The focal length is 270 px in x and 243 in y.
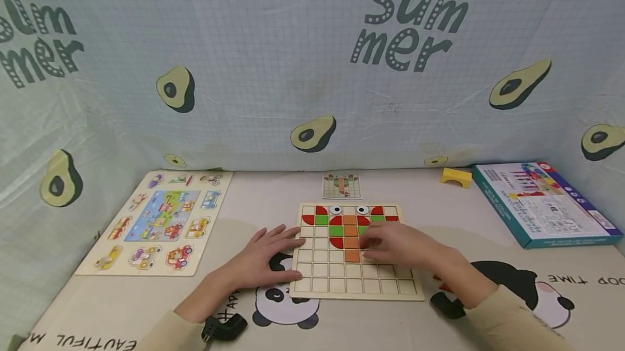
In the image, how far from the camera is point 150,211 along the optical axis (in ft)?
1.954

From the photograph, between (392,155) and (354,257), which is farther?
(392,155)

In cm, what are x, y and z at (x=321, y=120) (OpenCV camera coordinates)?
(1.8, -12.0, 53.2)

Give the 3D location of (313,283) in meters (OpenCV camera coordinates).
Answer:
(0.002, 0.205, 0.473)

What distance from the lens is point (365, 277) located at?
47.9 centimetres

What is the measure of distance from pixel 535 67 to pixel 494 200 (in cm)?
28.9

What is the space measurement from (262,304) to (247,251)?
0.096 m

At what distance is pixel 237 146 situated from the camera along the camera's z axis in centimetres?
58.8

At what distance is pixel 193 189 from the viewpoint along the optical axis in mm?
643

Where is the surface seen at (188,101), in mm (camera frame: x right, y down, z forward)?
(-233, -155, 514)

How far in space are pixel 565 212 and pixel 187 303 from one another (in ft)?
2.288

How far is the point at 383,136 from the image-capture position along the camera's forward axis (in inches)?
22.06

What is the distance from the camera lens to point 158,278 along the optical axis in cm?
48.6

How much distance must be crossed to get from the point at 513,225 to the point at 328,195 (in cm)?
36.9

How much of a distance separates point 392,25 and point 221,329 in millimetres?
561

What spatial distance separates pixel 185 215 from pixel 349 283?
36.9 cm

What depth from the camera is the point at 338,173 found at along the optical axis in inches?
26.66

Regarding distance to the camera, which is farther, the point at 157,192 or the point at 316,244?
the point at 157,192

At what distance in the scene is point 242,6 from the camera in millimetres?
399

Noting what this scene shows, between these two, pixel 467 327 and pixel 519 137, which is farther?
pixel 519 137

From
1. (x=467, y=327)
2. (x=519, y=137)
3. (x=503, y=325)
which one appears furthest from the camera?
(x=519, y=137)

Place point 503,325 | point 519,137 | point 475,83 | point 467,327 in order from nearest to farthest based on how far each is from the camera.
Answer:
point 503,325
point 467,327
point 475,83
point 519,137

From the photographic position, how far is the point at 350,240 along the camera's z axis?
1.749 ft
